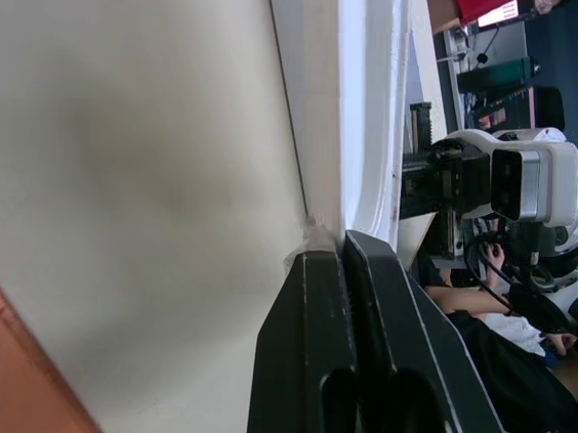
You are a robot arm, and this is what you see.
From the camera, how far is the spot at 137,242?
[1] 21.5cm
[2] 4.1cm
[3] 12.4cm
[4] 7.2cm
3
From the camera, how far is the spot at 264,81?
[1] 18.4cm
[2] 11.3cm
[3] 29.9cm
1
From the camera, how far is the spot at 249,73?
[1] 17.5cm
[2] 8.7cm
1
